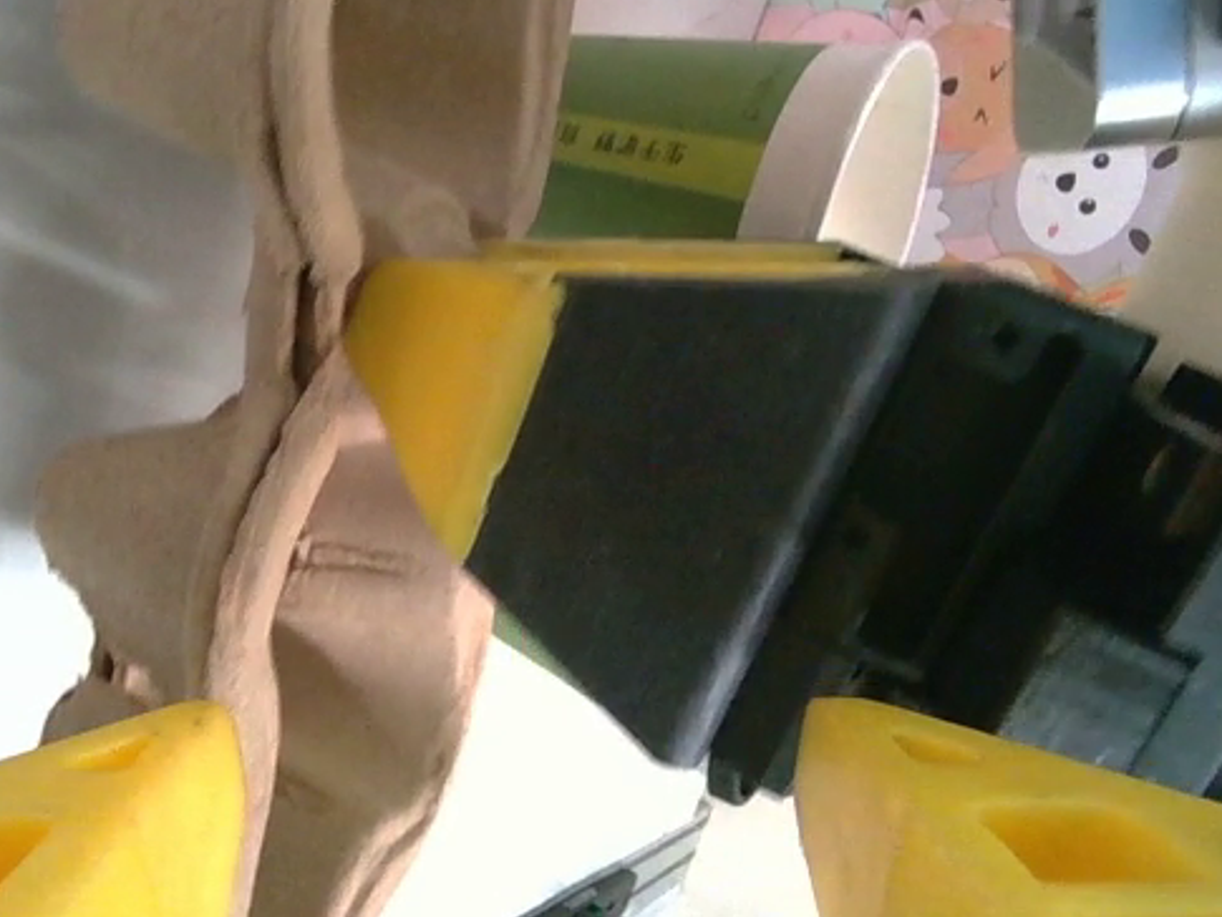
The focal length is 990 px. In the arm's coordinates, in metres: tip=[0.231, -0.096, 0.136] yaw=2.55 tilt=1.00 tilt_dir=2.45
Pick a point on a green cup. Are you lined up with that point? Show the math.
Green cup: at (704, 157)
Spot straight below the gripper: (227, 598)
Error right in the picture ~ 0.128 m
Error up in the picture ~ 0.016 m
Picture right, in the arm's axes = (cos(yaw), sin(yaw)) = (cos(2.55), sin(2.55)) = (-0.830, 0.558)
Picture up, in the arm's axes = (-sin(yaw), cos(yaw)) = (-0.558, -0.830)
Move = error right * picture right + error up * picture up = 0.128 * (-0.830, 0.558) + 0.016 * (-0.558, -0.830) = (-0.115, 0.058) m
New position = tip + move = (0.231, -0.096) + (-0.115, 0.058) = (0.116, -0.038) m
Distance to move = sqrt((-0.115)**2 + 0.058**2) = 0.129 m
Lined up (within 0.02 m)? 0.129 >= 0.02, so no
